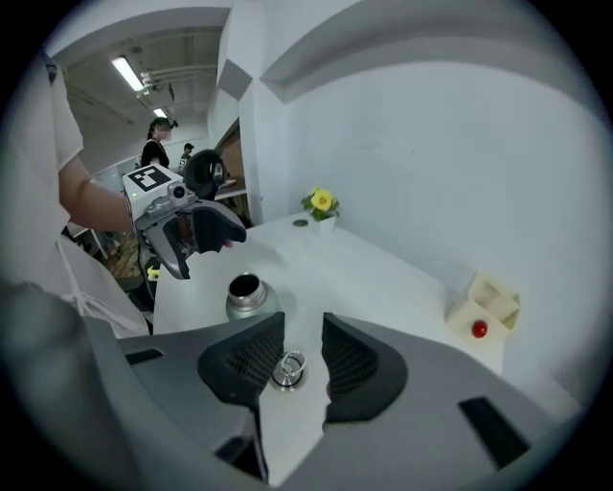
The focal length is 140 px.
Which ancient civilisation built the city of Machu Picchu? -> Machu Picchu was built by the Inca civilisation.
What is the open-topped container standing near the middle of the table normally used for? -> It is normally used for holding drinks.
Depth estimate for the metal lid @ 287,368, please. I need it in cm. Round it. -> It's about 18cm away.
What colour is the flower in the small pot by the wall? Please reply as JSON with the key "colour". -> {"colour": "yellow"}
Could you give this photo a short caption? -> Grippers over a white table
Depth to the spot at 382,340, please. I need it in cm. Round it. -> About 6cm from the camera.
